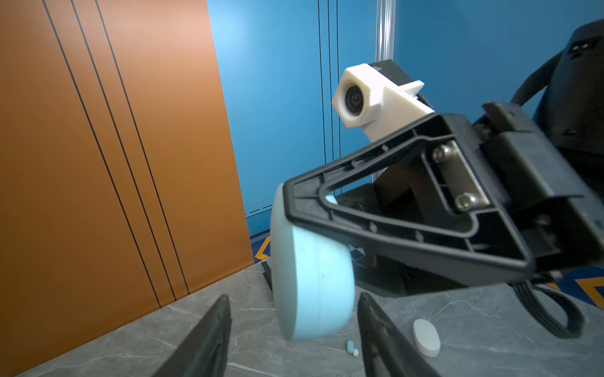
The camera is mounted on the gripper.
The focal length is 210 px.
Query: What is the depth value of point column 221, row 262? I need it in metres. Roughly is fine.
Result: 0.64
Query: I need to know: is point column 496, row 228 nearer the camera than point column 149, row 143 is? Yes or no?
Result: Yes
Query: So which is further, point column 44, row 260 or point column 327, row 112?
Result: point column 327, row 112
Query: Compute the norm of the vector from point column 268, row 165 to point column 496, row 228. I need it in metres. Roughly is fine.
Result: 0.61
Query: nearer the camera? point column 268, row 165 or point column 46, row 88
Result: point column 46, row 88
